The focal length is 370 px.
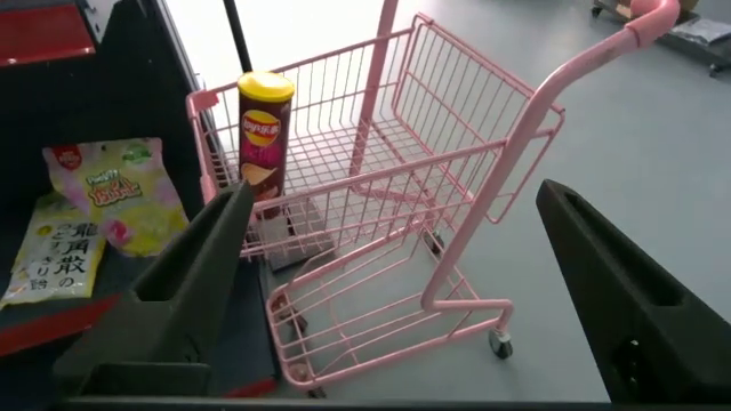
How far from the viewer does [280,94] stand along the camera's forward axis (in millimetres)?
450

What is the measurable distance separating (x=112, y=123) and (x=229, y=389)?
0.624m

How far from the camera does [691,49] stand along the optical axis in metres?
2.194

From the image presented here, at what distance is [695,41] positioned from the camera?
2151mm

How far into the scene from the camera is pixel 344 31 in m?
2.518

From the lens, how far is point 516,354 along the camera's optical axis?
1088 millimetres

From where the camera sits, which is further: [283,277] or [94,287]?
[283,277]

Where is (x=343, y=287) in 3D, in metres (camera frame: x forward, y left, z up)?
(1.190, 0.059, -0.257)

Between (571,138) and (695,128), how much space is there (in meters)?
0.645

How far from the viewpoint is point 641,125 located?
1.829 metres

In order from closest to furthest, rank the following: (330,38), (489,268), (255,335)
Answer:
(255,335), (489,268), (330,38)

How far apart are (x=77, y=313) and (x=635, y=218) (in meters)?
1.733

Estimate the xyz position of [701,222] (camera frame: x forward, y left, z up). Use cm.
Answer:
(142.4, -130.0, -6.1)

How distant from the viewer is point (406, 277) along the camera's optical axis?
4.004 ft

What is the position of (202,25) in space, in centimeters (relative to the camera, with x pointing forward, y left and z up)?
(237.9, 101.0, 114.9)

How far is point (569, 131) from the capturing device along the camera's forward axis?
179.2 centimetres

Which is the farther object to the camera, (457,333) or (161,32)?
(457,333)

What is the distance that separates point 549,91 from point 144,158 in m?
0.561

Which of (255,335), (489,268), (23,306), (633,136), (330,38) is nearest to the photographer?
(23,306)

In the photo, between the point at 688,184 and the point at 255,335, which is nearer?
the point at 255,335

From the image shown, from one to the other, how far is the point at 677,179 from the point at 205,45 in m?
2.523

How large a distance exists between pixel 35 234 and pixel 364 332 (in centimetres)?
77.6

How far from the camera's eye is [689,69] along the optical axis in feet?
7.172
